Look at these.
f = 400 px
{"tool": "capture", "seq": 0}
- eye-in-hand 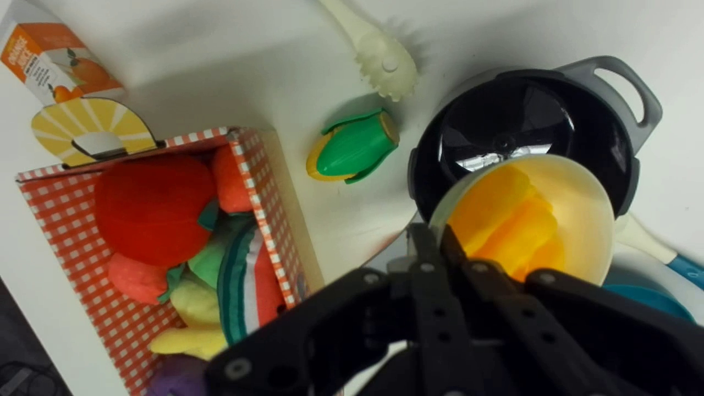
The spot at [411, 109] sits 30.8 centimeters from the camera.
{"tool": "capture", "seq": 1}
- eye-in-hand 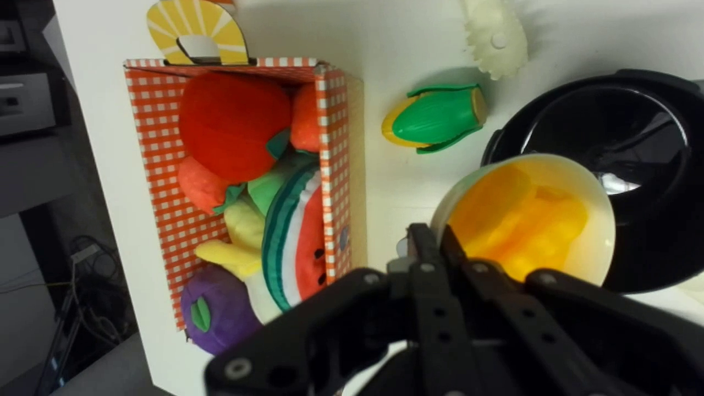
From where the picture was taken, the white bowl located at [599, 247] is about 18.6 centimeters away.
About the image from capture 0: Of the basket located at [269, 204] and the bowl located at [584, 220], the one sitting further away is the basket.
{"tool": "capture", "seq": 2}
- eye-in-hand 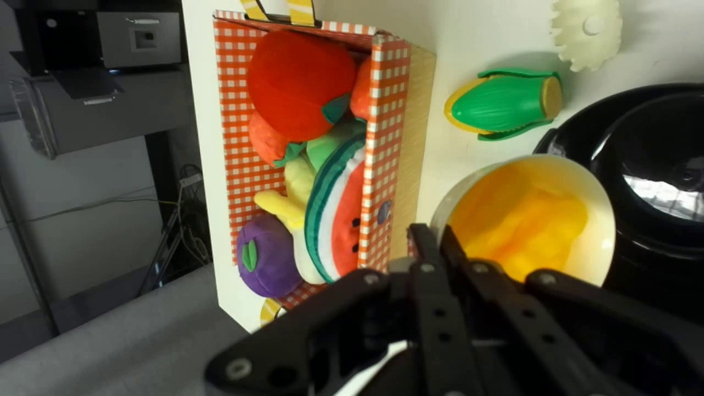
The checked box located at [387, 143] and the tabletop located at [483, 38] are 10.3 centimeters apart.
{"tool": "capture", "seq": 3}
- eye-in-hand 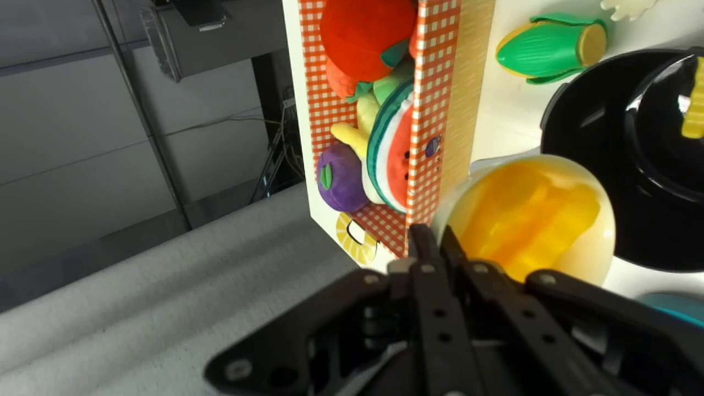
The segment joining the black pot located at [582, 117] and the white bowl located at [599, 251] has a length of 10.9 centimeters.
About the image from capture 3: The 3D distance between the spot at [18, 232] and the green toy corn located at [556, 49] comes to 325.5 centimeters.
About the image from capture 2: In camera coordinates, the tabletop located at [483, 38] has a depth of 29.0 centimeters.
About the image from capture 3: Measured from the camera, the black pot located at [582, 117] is 25.8 centimeters away.
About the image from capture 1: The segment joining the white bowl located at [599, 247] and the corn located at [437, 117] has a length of 13.4 centimeters.
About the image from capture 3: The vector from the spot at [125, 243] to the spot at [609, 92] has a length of 339.9 centimeters.
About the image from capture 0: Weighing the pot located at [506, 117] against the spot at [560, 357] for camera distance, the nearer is the spot at [560, 357].
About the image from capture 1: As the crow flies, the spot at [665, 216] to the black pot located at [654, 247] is 2.5 centimeters.
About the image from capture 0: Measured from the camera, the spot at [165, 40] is 32.7 centimeters away.
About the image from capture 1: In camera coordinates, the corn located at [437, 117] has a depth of 27.9 centimeters.
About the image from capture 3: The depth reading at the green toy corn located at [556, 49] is 26.9 centimeters.
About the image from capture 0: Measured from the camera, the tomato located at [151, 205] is 26.6 centimeters away.
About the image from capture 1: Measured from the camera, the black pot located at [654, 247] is 23.8 centimeters away.
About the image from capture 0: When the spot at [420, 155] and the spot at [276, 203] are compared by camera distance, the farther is the spot at [276, 203].
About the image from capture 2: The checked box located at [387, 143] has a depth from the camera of 28.5 centimeters.
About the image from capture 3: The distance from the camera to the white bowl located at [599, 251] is 18.7 centimeters.
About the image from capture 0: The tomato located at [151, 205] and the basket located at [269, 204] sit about 7.6 centimeters from each other.
